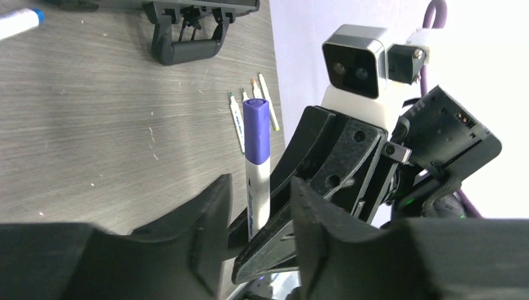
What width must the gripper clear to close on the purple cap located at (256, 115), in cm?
Around 1.2 centimeters, I'd say.
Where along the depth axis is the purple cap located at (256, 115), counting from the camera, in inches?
The depth is 4.8 inches.
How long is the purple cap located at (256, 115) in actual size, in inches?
Roughly 1.2 inches at its longest.
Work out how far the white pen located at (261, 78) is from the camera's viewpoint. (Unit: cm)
That's 55.5 centimeters.
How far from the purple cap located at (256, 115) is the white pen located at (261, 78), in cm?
Somewhere around 45.3 centimeters.
